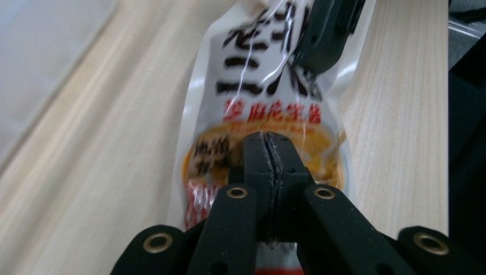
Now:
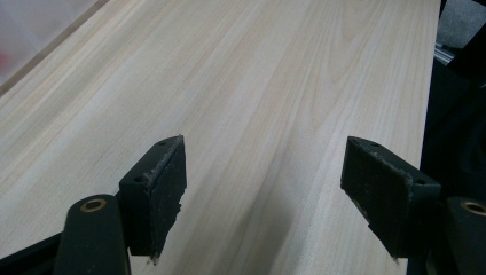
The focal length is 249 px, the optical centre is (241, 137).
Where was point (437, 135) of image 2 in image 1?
[458, 177]
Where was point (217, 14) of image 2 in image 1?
[174, 112]
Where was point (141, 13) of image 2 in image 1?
[81, 132]
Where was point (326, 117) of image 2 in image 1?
hidden
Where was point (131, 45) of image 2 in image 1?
[72, 184]
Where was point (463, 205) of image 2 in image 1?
on the gripper
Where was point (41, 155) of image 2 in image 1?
out of view
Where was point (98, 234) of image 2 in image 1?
on the gripper
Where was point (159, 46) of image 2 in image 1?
[107, 177]
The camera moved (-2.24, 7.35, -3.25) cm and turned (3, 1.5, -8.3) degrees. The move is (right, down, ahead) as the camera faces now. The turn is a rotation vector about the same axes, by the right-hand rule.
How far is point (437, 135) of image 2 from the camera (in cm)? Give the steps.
In image 1: (458, 177)
Lens distortion: small
Without the rotation = (458, 177) rotated by (-3, -1.5, 8.3) degrees = (441, 220)
Shift in y = 220 - 135 = 85 px
Pixels from centre = 220 - 137 = 83 px
Depth = (focal length * move down - pixels from centre * move ahead) / shift = (249 * 7.35 - 83 * (-3.25)) / 85 = (1830.15 - (-269.75)) / 85 = 2099.9 / 85 = 24.7 cm
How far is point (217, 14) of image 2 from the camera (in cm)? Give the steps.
In image 1: (174, 112)
Lens distortion: small
Without the rotation = (174, 112) rotated by (-3, -1.5, 8.3) degrees = (171, 115)
Shift in y = 115 - 14 = 101 px
Pixels from centre = 115 - 137 = -22 px
Depth = (focal length * move down - pixels from centre * move ahead) / shift = (249 * 7.35 - (-22) * (-3.25)) / 101 = (1830.15 - 71.5) / 101 = 1758.65 / 101 = 17.4 cm
